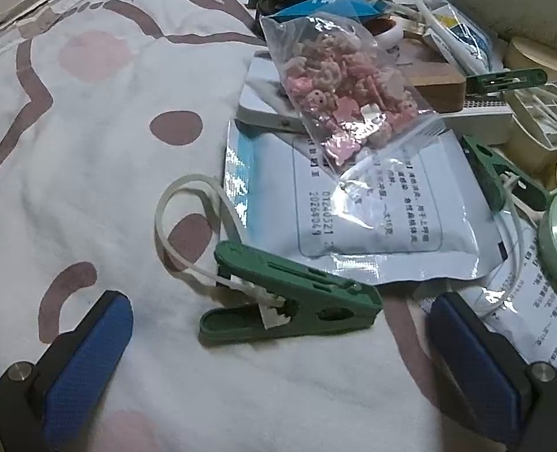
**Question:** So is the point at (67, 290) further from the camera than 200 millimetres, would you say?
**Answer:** No

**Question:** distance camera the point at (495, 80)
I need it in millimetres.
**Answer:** 139 millimetres

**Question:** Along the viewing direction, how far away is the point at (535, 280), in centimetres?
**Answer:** 10.6 centimetres

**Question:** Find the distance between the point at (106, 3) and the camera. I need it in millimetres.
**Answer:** 198 millimetres

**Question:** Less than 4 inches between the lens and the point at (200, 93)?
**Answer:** No

